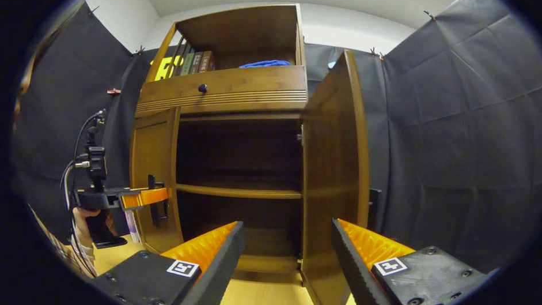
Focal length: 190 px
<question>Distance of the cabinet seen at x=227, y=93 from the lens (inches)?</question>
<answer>18.6 in</answer>
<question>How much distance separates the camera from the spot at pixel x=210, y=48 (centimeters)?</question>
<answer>83.8 cm</answer>
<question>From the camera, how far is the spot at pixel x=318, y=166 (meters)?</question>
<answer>0.305 m</answer>
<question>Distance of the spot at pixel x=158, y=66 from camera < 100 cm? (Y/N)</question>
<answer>Y</answer>
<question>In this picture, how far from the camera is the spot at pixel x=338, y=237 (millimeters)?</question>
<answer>118 mm</answer>
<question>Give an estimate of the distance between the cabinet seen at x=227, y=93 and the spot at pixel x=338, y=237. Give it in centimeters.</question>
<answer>46.7 cm</answer>
